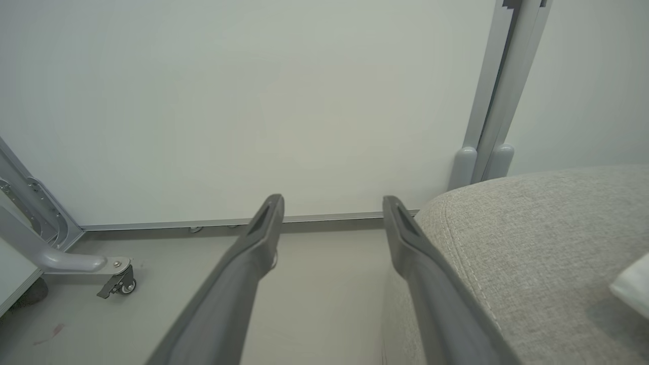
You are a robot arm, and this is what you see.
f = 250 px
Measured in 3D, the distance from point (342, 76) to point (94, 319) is 0.699 m.
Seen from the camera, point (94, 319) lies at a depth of 0.497 m.
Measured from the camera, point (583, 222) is 0.160 m away.
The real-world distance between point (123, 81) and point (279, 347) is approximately 0.533 m.
